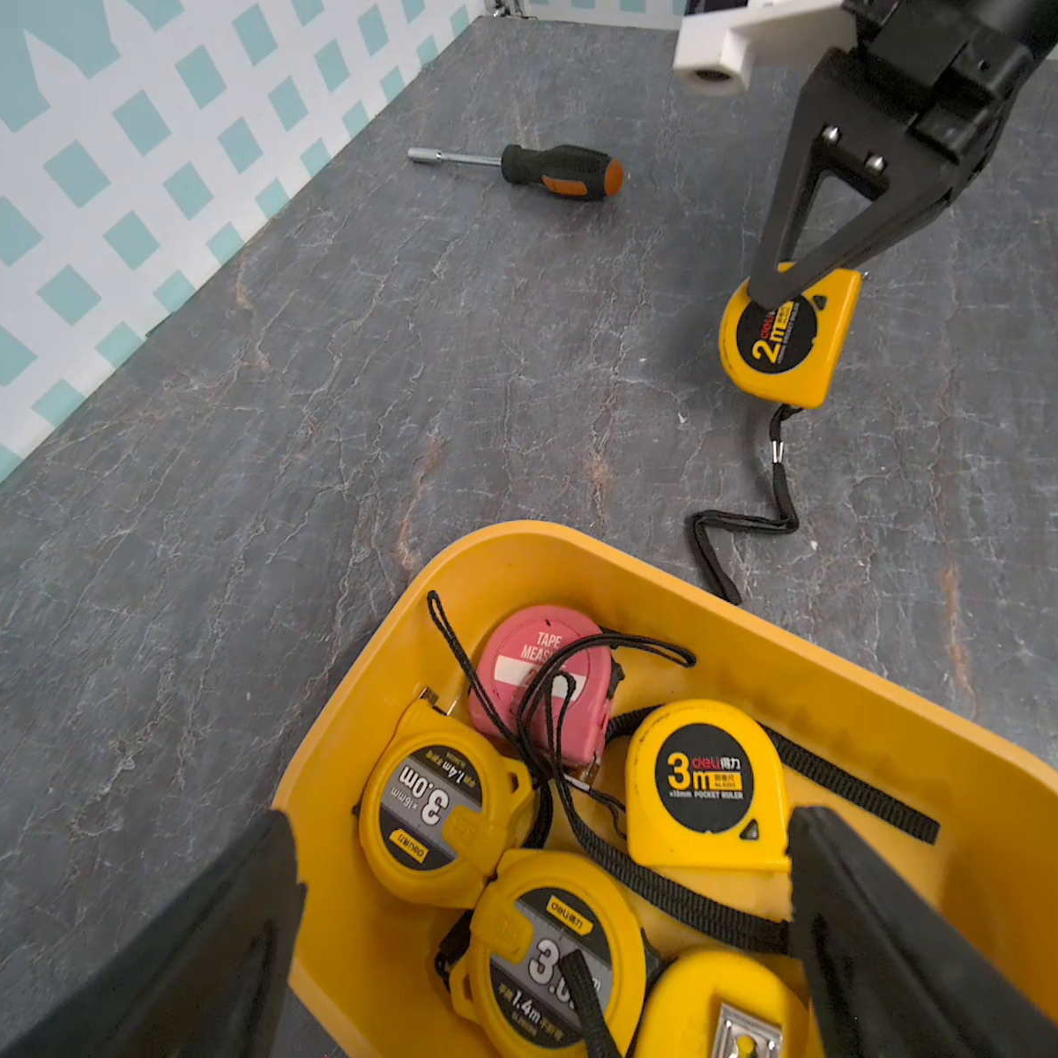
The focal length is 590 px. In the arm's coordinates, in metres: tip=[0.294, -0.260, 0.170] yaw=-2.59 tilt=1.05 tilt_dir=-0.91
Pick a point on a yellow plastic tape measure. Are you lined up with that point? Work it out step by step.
Yellow plastic tape measure: at (552, 909)
Spot straight below the gripper: (609, 881)
Error right in the picture ≈ -0.019 m
Error up in the picture ≈ -0.007 m
Picture right, in the arm's axes = (cos(yaw), sin(yaw)) = (cos(-2.59), sin(-2.59)) = (-0.852, -0.524)
Picture up, in the arm's axes = (-sin(yaw), cos(yaw)) = (0.524, -0.852)
Move = error right · picture right + error up · picture up = -0.019 · (-0.852, -0.524) + (-0.007) · (0.524, -0.852) = (0.013, 0.016) m
New position = tip + move = (0.294, -0.260) + (0.013, 0.016) = (0.307, -0.244) m
Distance to move = √(0.013² + 0.016²) = 0.021 m
Lined up (within 0.02 m)? 0.021 ≥ 0.02, so no
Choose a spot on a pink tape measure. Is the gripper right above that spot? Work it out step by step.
Pink tape measure: at (540, 629)
Spot straight below the gripper: (609, 881)
Error right in the picture ≈ -0.023 m
Error up in the picture ≈ 0.088 m
Picture right, in the arm's axes = (cos(yaw), sin(yaw)) = (cos(-2.59), sin(-2.59)) = (-0.852, -0.524)
Picture up, in the arm's axes = (-sin(yaw), cos(yaw)) = (0.524, -0.852)
Move = error right · picture right + error up · picture up = -0.023 · (-0.852, -0.524) + 0.088 · (0.524, -0.852) = (0.066, -0.063) m
New position = tip + move = (0.294, -0.260) + (0.066, -0.063) = (0.360, -0.323) m
Distance to move = √(0.066² + (-0.063)²) = 0.091 m
Lined up (within 0.02 m)? 0.091 ≥ 0.02, so no
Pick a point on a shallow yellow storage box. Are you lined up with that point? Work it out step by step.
Shallow yellow storage box: at (1033, 875)
Spot straight below the gripper: (609, 881)
Error right in the picture ≈ 0.128 m
Error up in the picture ≈ -0.001 m
Picture right, in the arm's axes = (cos(yaw), sin(yaw)) = (cos(-2.59), sin(-2.59)) = (-0.852, -0.524)
Picture up, in the arm's axes = (-sin(yaw), cos(yaw)) = (0.524, -0.852)
Move = error right · picture right + error up · picture up = 0.128 · (-0.852, -0.524) + (-0.001) · (0.524, -0.852) = (-0.110, -0.066) m
New position = tip + move = (0.294, -0.260) + (-0.110, -0.066) = (0.184, -0.326) m
Distance to move = √((-0.110)² + (-0.066)²) = 0.128 m
Lined up (within 0.02 m)? 0.128 ≥ 0.02, so no
